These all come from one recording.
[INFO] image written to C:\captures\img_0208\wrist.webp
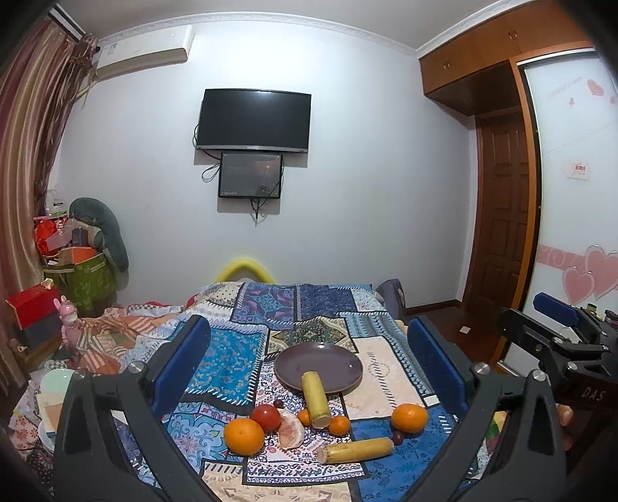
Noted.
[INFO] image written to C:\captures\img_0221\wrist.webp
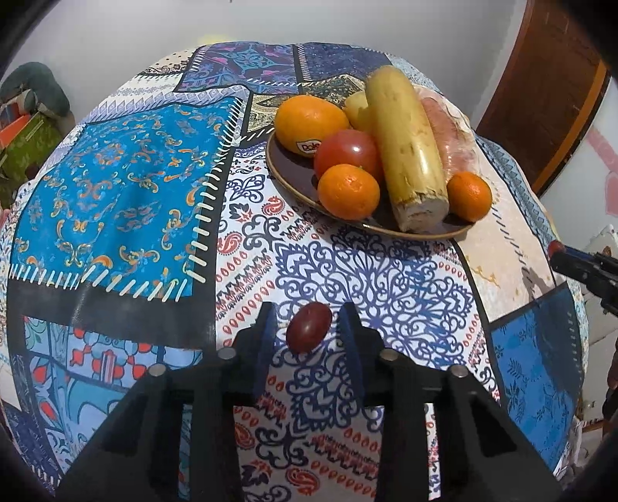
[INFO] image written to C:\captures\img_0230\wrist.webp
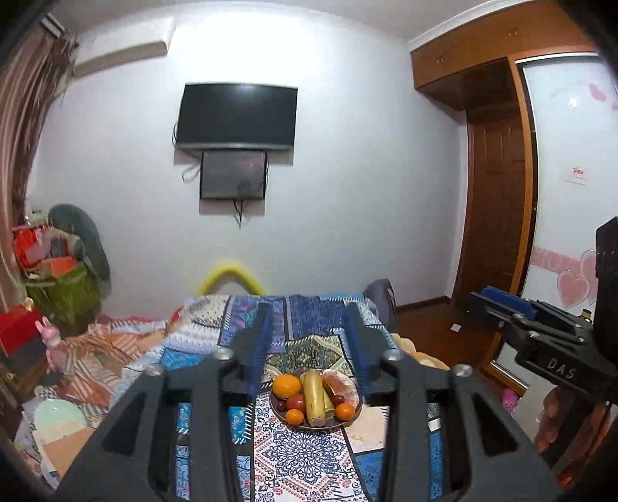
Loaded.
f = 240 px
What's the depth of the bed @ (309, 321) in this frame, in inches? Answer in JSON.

{"value_in": 29.4}

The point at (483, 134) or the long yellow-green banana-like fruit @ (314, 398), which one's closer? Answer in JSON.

{"value": "long yellow-green banana-like fruit @ (314, 398)"}

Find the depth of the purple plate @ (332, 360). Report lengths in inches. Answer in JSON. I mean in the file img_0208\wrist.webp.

{"value_in": 20.3}

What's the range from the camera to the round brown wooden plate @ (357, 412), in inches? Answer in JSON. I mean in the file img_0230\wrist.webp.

{"value_in": 14.8}

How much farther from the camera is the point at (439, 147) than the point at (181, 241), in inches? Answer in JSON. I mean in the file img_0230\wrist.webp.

{"value_in": 17.8}

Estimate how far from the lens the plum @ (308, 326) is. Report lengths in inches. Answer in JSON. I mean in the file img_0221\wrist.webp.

{"value_in": 4.3}

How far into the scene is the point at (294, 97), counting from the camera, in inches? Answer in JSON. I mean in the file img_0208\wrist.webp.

{"value_in": 53.3}

